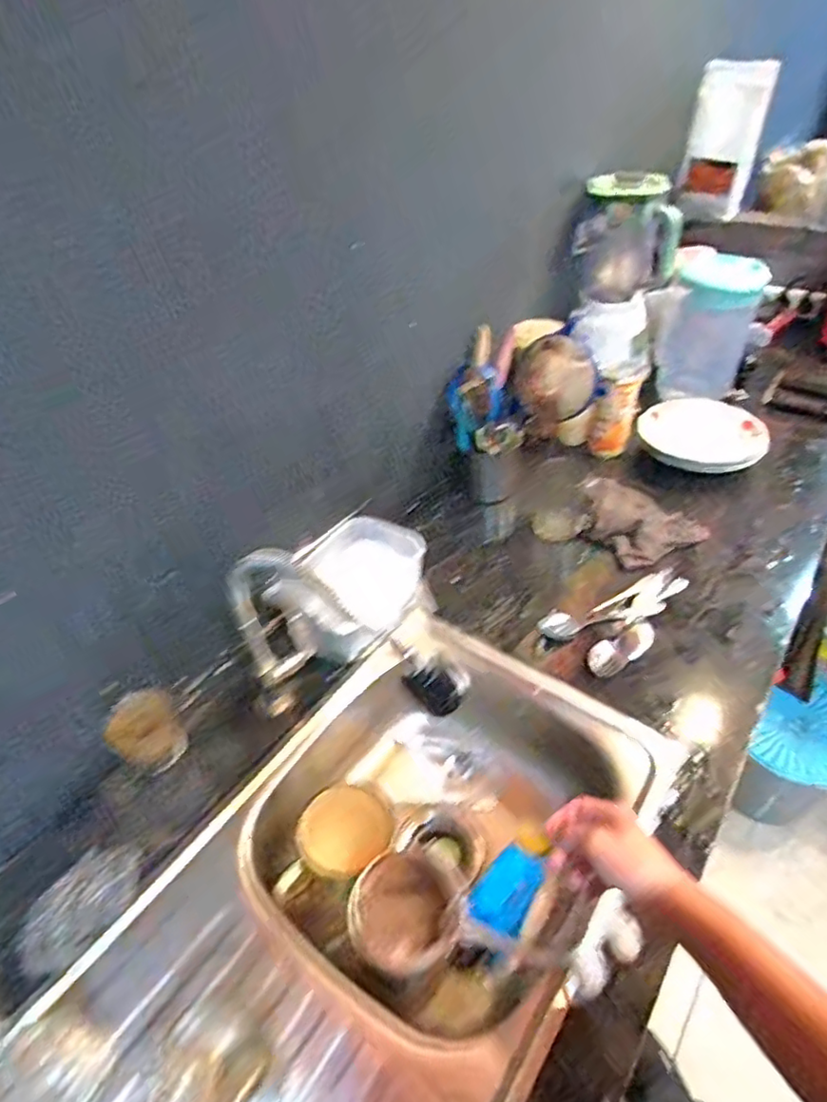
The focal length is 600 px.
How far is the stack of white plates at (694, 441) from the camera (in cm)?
108.9
